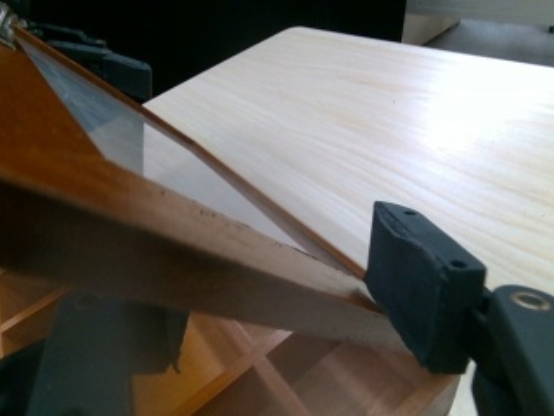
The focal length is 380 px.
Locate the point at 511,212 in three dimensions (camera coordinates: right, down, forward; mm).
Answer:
(173, 3, 291)

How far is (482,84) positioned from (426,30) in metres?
1.754

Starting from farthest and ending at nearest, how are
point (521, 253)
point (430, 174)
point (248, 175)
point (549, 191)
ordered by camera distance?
point (248, 175) → point (430, 174) → point (549, 191) → point (521, 253)

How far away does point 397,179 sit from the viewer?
0.341 m

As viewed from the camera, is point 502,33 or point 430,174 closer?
point 430,174

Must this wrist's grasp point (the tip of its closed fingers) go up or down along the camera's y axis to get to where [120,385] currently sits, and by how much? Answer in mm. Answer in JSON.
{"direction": "down", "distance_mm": 17}

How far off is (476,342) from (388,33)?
1.530 m

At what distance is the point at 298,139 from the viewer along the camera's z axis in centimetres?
41.9

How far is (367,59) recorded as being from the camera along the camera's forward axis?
52.8cm

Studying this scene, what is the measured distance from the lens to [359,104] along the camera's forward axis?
1.468ft

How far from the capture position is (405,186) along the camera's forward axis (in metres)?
0.332

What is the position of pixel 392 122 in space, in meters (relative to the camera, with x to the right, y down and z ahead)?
(0.121, -0.091, 0.406)

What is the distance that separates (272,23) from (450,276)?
115.6 centimetres

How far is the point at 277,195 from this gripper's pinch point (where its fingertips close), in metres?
0.246

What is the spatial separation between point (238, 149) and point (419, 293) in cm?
36.9

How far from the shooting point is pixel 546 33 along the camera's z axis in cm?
184.4

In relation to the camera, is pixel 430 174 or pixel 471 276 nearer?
pixel 471 276

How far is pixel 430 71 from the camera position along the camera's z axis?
468mm

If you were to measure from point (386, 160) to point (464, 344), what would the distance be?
304 millimetres

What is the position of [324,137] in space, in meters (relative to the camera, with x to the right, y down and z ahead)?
(0.050, -0.076, 0.410)

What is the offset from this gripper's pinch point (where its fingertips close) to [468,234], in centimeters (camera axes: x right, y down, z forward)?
(13.8, 1.3, 17.0)

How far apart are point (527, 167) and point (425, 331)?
30.6cm

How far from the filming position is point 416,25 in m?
1.853

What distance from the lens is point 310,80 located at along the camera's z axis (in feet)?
1.704

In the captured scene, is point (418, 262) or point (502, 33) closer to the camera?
point (418, 262)

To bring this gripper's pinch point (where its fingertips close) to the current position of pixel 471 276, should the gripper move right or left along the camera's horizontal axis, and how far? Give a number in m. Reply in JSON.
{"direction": "right", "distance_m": 0.034}

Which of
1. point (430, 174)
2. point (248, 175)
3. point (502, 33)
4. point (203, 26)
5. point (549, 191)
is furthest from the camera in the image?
point (502, 33)
